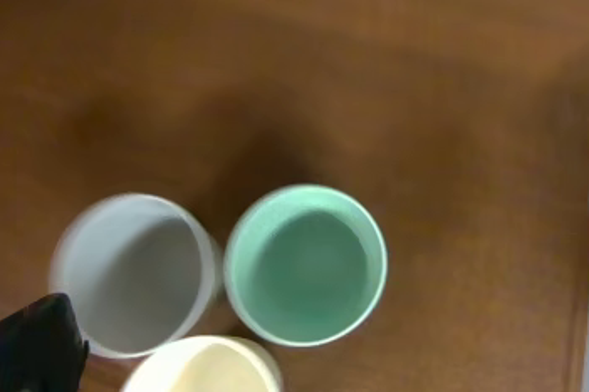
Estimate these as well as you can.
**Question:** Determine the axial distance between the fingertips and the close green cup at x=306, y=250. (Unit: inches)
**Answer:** Around 8.0 inches

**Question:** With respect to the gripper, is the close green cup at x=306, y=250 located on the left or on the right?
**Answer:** Left

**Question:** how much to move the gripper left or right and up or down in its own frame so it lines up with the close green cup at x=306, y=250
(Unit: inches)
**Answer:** 1.0 inches left, 5.8 inches down

